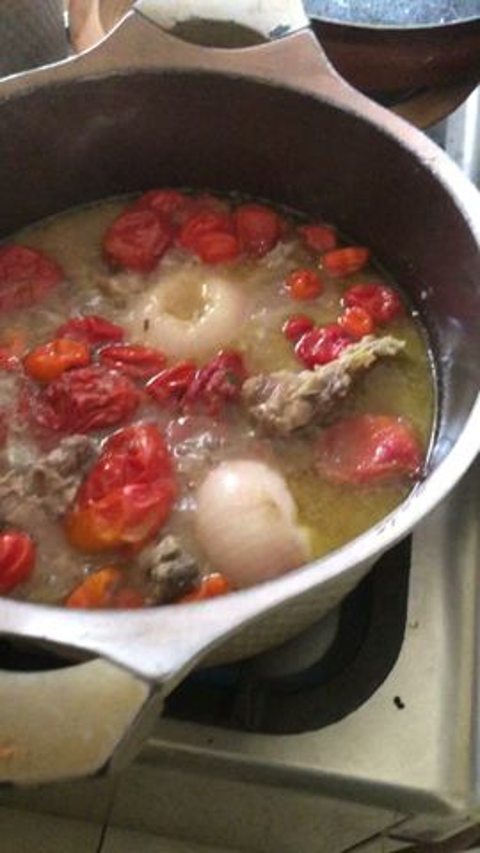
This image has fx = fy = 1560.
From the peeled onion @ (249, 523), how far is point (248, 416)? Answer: 0.078 m
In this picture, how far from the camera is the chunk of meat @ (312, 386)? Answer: 0.746 m
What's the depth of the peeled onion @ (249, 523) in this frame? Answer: 0.702 m
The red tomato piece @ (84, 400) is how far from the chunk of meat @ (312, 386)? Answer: 0.110 m
